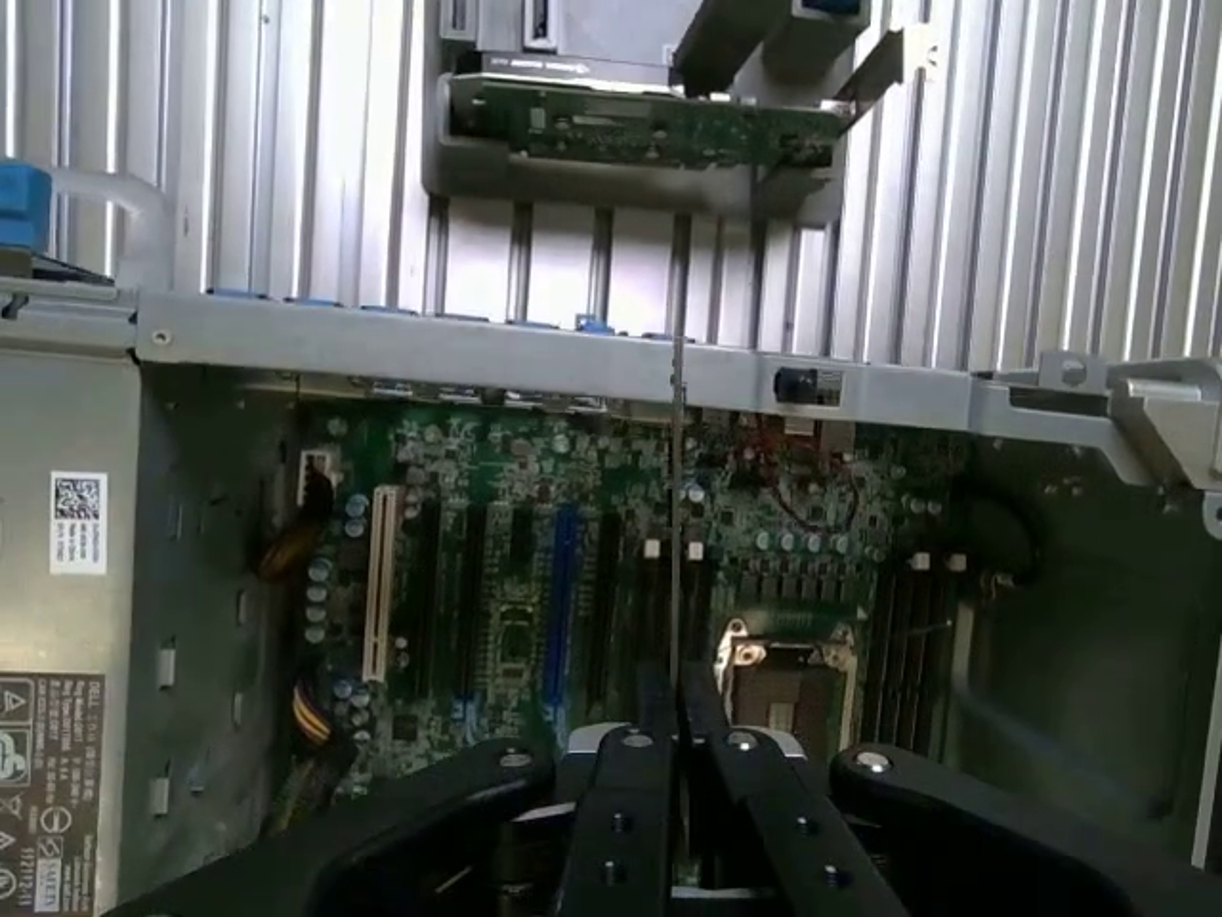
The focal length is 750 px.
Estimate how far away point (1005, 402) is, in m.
0.236
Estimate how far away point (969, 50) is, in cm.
39.2
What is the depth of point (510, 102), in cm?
28.9
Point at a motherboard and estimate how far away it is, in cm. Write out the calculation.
Location: (482, 587)
Edges: (296, 595), (868, 613)
Size in the image = sqrt((868 - 296)^2 + (613 - 595)^2) = 572 px
Real size: about 27.6 cm
Distance = focal length * real size / size in the image = 750 * 27.6 / 572 = 36.2 cm
